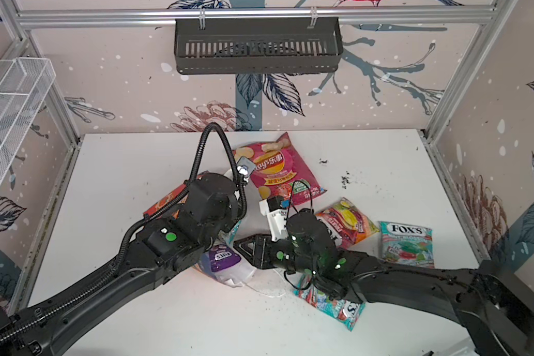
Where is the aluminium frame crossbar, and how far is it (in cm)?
(24, 19), 94.2 cm
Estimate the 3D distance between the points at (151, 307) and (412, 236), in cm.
67.2
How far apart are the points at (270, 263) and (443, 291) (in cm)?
32.6
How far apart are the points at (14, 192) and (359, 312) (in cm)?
90.1
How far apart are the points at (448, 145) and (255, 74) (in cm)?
65.9
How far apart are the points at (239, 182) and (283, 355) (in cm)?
43.4
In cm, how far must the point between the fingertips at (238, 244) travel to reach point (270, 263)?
10.3
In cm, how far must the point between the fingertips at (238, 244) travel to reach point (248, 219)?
11.2
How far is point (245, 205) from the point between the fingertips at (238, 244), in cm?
16.8
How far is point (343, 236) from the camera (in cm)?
95.8
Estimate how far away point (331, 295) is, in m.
0.646
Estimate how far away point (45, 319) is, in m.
0.431
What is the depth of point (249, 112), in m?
1.220
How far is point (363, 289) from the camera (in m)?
0.599
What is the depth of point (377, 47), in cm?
103.7
